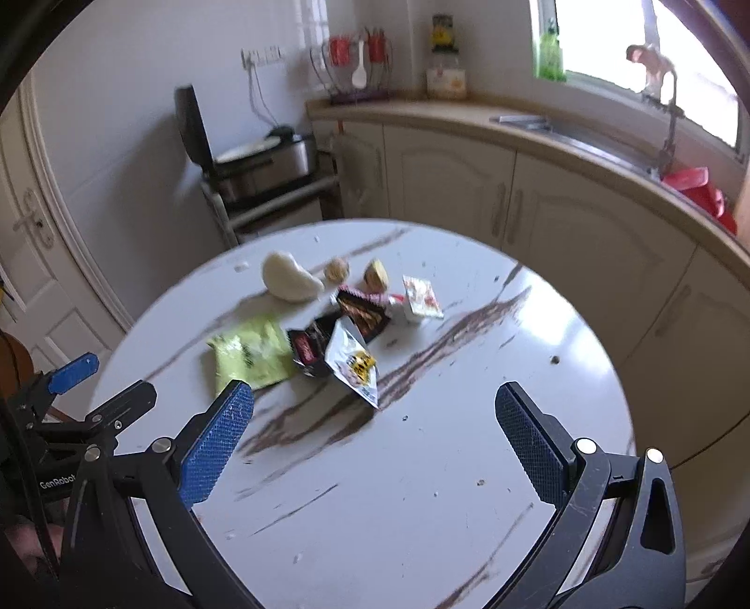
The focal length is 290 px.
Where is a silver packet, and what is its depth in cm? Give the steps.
Location: (355, 363)
Opposite edges: (331, 334), (378, 402)
Size in the image = sqrt((378 - 331)^2 + (402 - 334)^2) = 83 px
Physical size ≈ 6.3 cm
Depth = focal length * physical size / size in the image = 290 * 6.3 / 83 = 22.0 cm
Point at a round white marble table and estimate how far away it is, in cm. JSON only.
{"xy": [468, 467], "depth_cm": 16.7}
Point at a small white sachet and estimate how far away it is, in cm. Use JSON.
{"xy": [423, 300], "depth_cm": 25.5}
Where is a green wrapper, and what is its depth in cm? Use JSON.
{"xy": [249, 353], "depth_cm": 25.0}
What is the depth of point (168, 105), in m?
0.638
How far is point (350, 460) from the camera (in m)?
0.181
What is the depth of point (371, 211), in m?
1.009
